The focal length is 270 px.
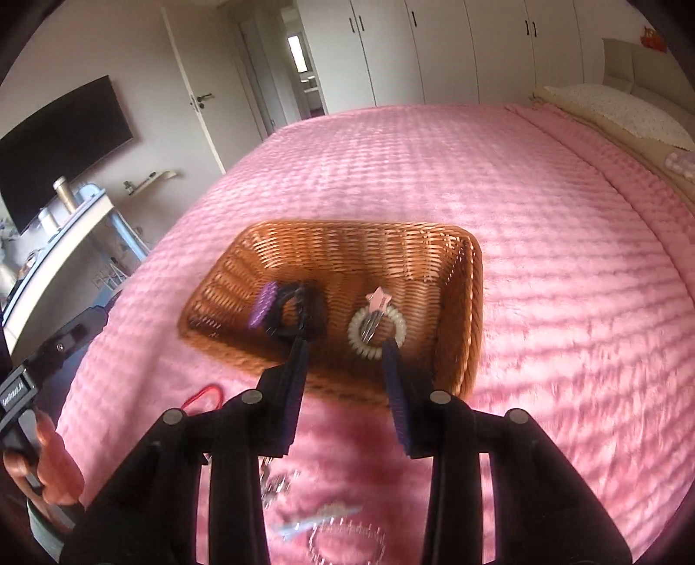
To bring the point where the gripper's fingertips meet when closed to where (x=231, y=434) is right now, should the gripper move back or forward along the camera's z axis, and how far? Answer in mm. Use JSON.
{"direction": "back", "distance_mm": 69}

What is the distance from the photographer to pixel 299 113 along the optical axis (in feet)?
10.574

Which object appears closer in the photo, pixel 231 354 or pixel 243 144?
pixel 231 354

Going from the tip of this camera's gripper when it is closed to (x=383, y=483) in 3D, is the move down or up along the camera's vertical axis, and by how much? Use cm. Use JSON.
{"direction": "down", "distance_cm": 11.8}

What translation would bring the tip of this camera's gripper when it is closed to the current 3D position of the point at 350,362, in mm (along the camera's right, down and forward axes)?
(3, 35, 105)

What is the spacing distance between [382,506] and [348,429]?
0.246 feet

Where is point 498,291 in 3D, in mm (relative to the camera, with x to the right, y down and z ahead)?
(167, 10, 261)

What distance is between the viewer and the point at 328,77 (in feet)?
4.847

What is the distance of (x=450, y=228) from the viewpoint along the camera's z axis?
0.256 metres

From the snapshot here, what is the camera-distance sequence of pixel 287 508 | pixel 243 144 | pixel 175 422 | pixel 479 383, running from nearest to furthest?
pixel 175 422 → pixel 287 508 → pixel 479 383 → pixel 243 144

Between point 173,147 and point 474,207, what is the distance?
2.038m

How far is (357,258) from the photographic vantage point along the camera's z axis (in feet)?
1.015

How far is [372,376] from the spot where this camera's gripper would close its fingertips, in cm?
10.2

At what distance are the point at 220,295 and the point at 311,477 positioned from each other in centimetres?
22.3

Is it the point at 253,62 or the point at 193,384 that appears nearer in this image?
the point at 193,384

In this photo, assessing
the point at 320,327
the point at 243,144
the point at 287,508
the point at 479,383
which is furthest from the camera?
the point at 243,144

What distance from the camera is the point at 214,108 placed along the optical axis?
1.711 m

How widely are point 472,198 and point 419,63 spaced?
1.652 metres

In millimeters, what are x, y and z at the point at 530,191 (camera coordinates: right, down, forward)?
(332, -164, 378)

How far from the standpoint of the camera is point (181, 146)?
1.541 m

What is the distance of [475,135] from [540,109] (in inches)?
24.07

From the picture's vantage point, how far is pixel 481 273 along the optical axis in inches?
8.21

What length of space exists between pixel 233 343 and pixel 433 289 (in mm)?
223

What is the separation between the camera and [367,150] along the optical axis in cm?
61.4

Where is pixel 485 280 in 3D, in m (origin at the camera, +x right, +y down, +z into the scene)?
(0.158, -0.003, 0.275)

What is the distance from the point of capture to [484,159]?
48.5 cm

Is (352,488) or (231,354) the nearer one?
(352,488)
